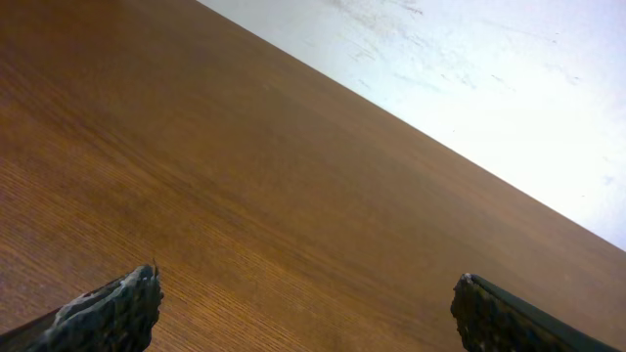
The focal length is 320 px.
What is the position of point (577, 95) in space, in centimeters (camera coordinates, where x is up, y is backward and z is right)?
(13.0, -50.3, 42.2)

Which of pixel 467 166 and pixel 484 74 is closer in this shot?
pixel 484 74

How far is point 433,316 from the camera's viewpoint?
30.9 cm

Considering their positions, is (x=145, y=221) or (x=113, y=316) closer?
(x=113, y=316)

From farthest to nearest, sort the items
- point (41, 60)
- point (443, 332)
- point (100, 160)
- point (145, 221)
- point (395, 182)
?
point (395, 182) → point (41, 60) → point (443, 332) → point (100, 160) → point (145, 221)

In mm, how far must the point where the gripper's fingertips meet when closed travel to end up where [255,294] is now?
173

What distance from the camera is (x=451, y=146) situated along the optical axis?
2.008 feet

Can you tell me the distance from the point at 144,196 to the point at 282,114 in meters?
0.233

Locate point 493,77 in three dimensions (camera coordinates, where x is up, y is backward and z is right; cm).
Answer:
(16.6, -52.8, 30.1)

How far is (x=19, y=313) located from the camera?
0.606ft

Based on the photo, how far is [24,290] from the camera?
0.193 metres

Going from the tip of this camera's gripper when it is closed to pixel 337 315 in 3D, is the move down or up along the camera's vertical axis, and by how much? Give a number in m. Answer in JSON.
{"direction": "down", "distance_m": 0.084}

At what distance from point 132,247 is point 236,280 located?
81 mm

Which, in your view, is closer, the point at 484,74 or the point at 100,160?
the point at 100,160

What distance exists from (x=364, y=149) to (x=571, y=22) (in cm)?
35.3

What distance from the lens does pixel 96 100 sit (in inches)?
12.87

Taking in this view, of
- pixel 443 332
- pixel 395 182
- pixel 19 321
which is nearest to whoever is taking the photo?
pixel 19 321

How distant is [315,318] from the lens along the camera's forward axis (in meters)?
0.258

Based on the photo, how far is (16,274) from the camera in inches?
7.74

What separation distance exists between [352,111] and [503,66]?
25.4 cm

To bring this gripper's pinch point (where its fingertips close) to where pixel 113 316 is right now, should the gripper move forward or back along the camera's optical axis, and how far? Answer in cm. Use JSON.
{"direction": "back", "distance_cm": 2.2}

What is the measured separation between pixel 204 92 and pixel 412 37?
35.3cm

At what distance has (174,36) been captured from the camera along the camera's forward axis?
1.592ft

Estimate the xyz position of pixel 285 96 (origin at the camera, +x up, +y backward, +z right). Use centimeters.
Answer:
(12.4, -49.3, -4.4)

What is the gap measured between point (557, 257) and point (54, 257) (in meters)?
0.623

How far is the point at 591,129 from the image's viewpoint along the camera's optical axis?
522mm

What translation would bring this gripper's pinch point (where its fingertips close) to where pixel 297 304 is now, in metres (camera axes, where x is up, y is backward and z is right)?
(-0.071, -0.164, -0.012)
